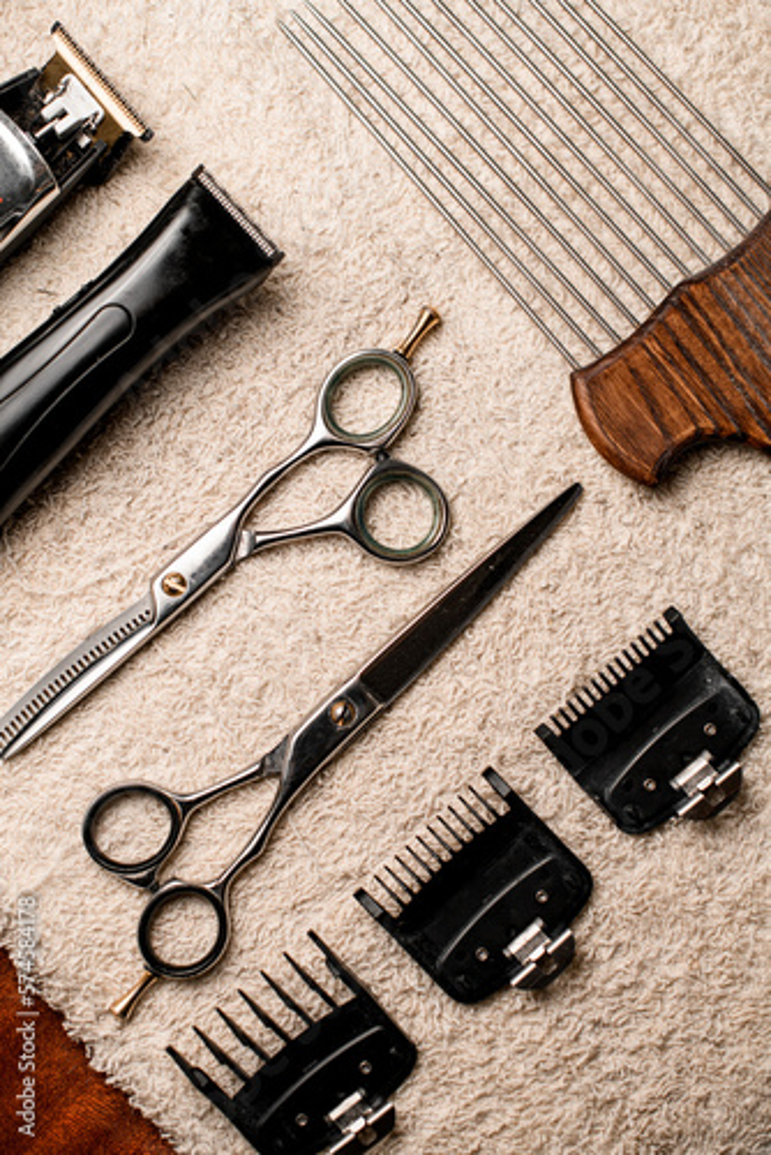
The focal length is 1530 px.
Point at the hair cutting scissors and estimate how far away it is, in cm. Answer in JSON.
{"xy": [301, 754], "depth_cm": 38.3}
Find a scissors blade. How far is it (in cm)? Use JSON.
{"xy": [458, 606], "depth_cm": 39.0}
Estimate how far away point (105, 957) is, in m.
0.387
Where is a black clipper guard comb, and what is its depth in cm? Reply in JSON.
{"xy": [485, 897], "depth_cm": 38.4}
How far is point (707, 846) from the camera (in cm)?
39.8
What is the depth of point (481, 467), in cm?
40.0
